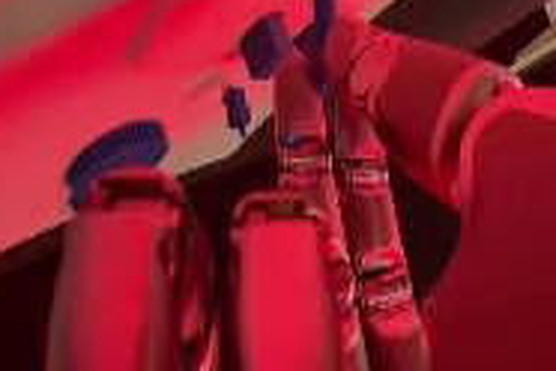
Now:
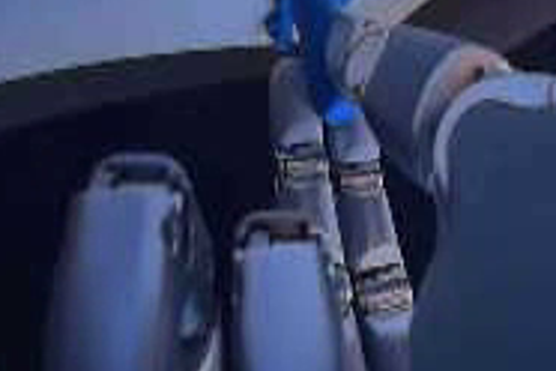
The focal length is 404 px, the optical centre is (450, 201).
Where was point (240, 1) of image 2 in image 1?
[32, 197]
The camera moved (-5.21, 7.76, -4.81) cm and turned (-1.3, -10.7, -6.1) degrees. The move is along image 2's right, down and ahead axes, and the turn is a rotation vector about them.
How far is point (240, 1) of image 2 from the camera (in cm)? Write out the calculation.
Same point in image 1: (32, 197)
Lens distortion: too large to triangulate
Estimated depth: about 23.2 cm
